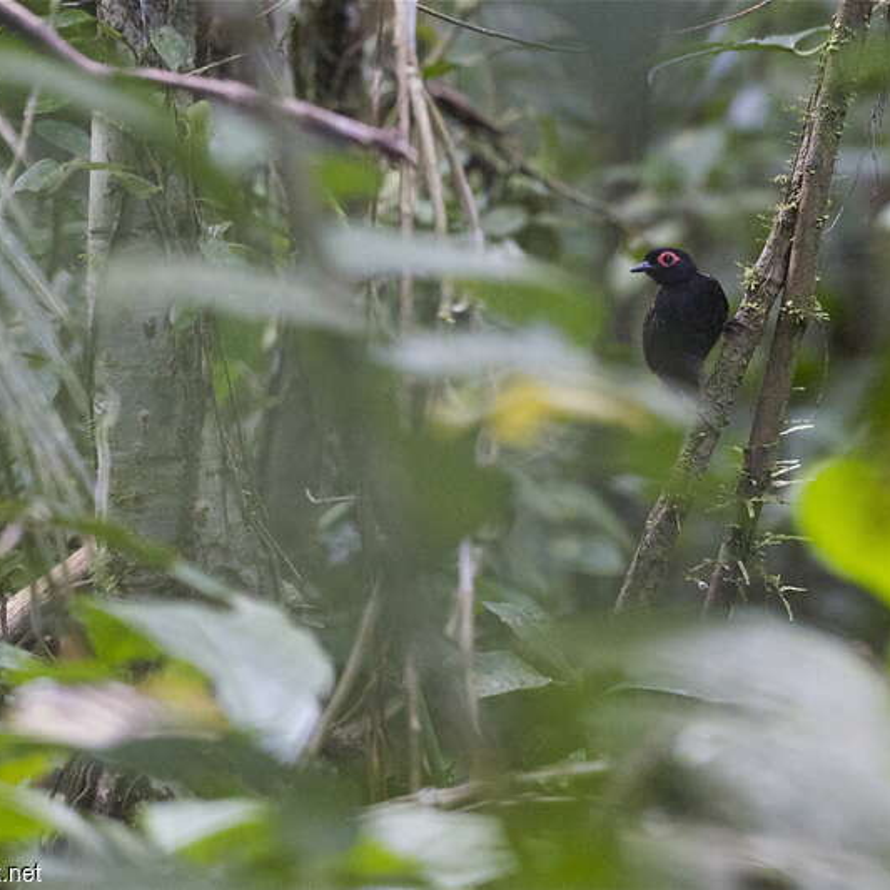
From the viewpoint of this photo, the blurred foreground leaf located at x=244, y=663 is 1.31 meters away.
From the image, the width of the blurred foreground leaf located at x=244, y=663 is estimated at 0.07 meters.
